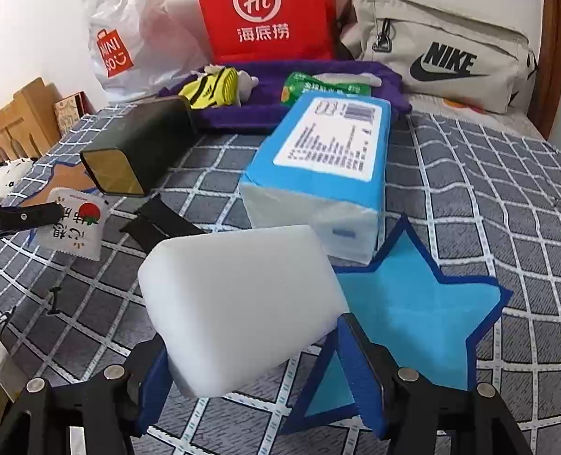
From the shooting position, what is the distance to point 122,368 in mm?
68

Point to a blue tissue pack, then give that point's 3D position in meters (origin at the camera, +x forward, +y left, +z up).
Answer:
(325, 161), at (0.179, -0.029, 0.043)

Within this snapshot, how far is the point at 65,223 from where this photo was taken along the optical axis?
7.81 inches

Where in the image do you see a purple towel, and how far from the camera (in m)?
[256, 110], 0.303 m

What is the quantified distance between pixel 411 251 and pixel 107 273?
24.3cm

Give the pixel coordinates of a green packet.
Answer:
[321,87]

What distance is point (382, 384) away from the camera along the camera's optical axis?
0.225ft

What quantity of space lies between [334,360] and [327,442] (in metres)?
0.048

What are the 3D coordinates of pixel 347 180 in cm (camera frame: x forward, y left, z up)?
(16.6, -4.0, 2.8)

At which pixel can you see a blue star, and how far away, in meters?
(418, 304), 0.163 meters

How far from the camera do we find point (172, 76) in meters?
0.466

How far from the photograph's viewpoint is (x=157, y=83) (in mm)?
467

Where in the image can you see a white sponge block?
(237, 304)

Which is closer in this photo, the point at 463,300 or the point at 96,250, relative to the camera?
the point at 463,300

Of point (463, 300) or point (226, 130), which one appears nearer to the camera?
point (463, 300)

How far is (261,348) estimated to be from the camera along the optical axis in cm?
9.2

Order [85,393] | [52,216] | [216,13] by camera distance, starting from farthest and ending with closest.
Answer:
[216,13], [52,216], [85,393]

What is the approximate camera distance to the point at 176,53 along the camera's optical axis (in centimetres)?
44.5

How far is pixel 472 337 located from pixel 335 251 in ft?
0.362

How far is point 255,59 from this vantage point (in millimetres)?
465

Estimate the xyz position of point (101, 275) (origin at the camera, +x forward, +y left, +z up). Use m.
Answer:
(0.204, 0.150, -0.039)

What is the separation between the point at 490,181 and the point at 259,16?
1.429 ft
